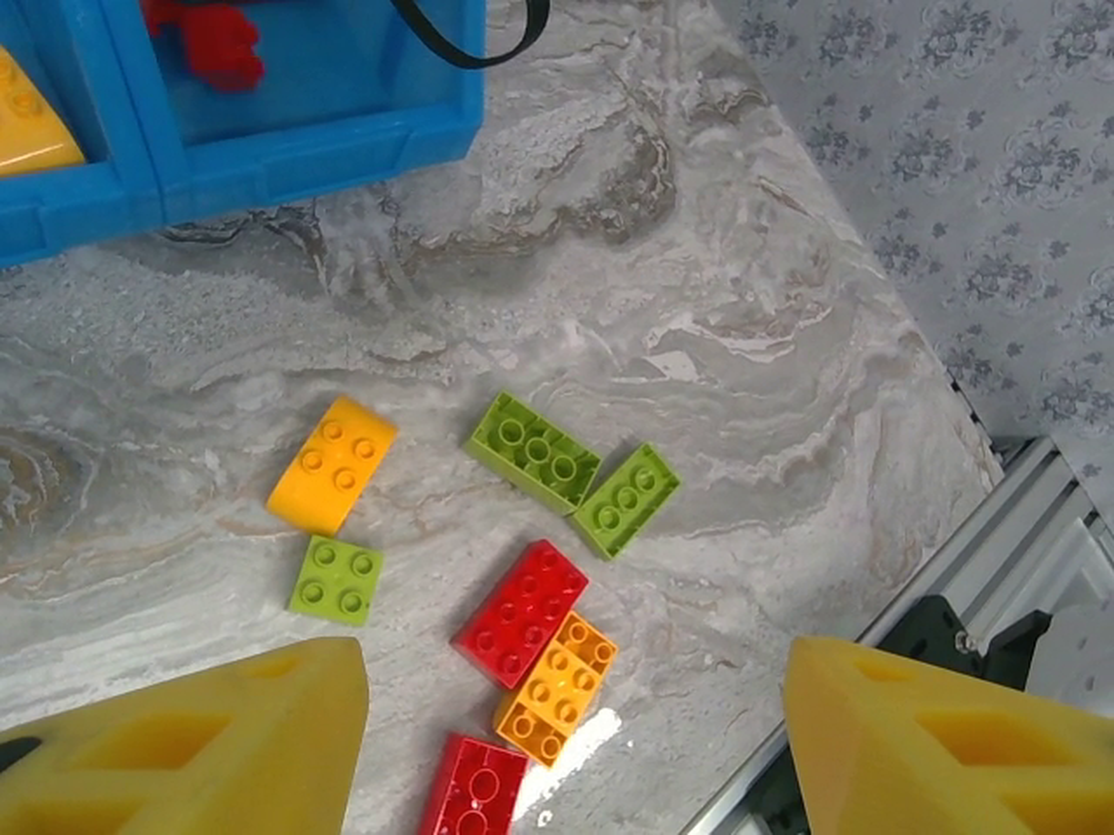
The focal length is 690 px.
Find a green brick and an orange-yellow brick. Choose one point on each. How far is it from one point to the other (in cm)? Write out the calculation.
Green brick: at (512, 442), depth ~ 34.1 cm
Orange-yellow brick: at (319, 487), depth ~ 29.3 cm
Difference across the image ~ 8.1 cm
Depth difference = 34.1 - 29.3 = 4.8 cm
Distance = sqrt(difference across the image**2 + depth difference**2) = sqrt(8.1**2 + 4.8**2) = 9.4 cm
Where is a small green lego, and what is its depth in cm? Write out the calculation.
Pixel: (338, 578)
Edge pixels: (326, 618), (346, 544)
Size in the image = sqrt((346 - 326)**2 + (618 - 544)**2) = 77 px
Physical size ~ 3.1 cm
Distance = focal length * physical size / size in the image = 690 * 3.1 / 77 = 27.8 cm
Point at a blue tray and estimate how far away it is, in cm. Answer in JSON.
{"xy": [218, 160], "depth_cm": 27.6}
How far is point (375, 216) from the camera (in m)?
0.363
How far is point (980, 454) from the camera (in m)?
0.519
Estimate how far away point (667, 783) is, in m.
0.339
